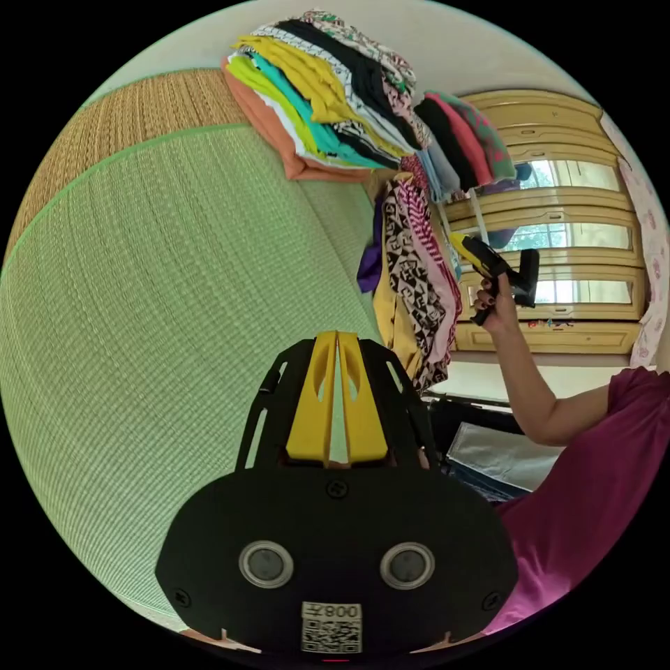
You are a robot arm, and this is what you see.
**Out of the spot at pixel (424, 366) and the spot at pixel (473, 356), which is closer in?**
The spot at pixel (424, 366)

**what is distance of the spot at pixel (292, 212) to the camera
Give it in centimeters.**
About 29.8 centimetres

**distance camera the spot at pixel (350, 263)
Give it in centimeters.**
About 41.3 centimetres

**Checking: how far is the spot at pixel (389, 343) from my camera right now, in centimeters?**
About 48.3 centimetres

**I'd like to know the distance between the spot at pixel (393, 293) and the spot at pixel (424, 366). Give it in centimeters.**
About 24.3 centimetres

